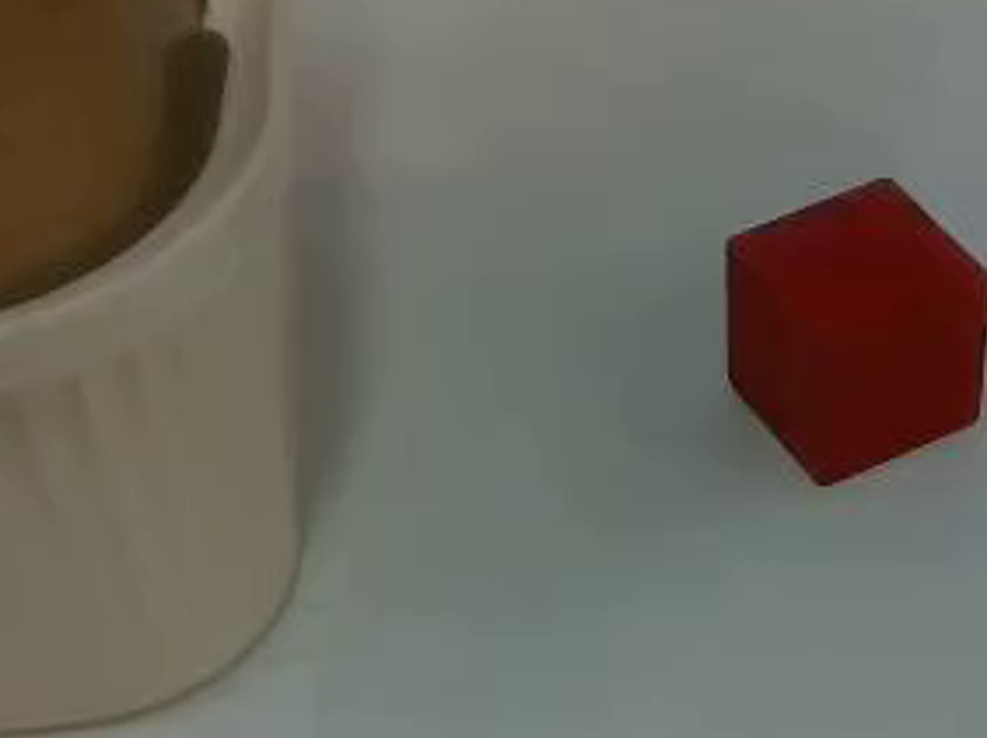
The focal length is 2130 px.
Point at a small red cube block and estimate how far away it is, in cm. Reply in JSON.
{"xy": [859, 330], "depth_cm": 51.6}
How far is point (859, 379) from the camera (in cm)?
52.8
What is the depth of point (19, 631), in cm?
46.8
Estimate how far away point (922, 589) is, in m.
0.53
